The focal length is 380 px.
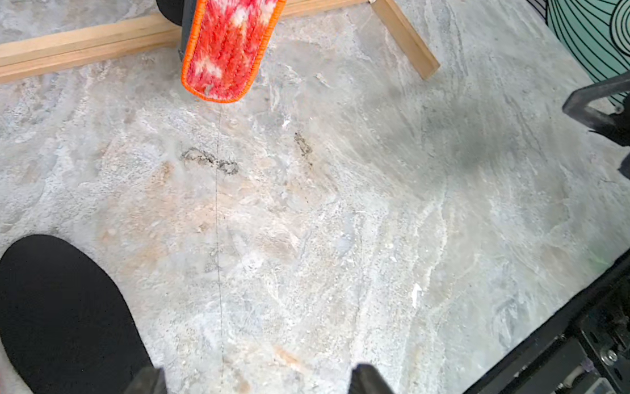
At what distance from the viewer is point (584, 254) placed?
504 mm

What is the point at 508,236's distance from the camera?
469mm

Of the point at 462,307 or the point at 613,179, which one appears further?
the point at 613,179

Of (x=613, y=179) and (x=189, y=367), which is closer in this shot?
(x=189, y=367)

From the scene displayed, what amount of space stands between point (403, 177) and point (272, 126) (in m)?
0.154

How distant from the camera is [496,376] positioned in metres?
0.396

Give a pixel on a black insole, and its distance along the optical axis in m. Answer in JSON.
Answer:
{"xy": [66, 319], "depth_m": 0.260}

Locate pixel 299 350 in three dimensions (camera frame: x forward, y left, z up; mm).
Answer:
(327, 16, -117)

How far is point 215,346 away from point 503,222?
34.5 cm

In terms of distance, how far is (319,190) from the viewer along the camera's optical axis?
0.391 m

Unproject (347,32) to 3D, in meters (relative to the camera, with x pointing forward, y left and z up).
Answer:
(0.491, -0.038, 0.199)

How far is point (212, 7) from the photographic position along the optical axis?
25.3 centimetres

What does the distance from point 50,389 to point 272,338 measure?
16.4 cm

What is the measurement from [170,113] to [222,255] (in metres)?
0.141

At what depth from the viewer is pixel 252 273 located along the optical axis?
0.333 m

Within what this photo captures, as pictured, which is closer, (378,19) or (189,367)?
(189,367)

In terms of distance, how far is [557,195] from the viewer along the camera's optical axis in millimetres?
525

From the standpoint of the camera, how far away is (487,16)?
62.3 cm
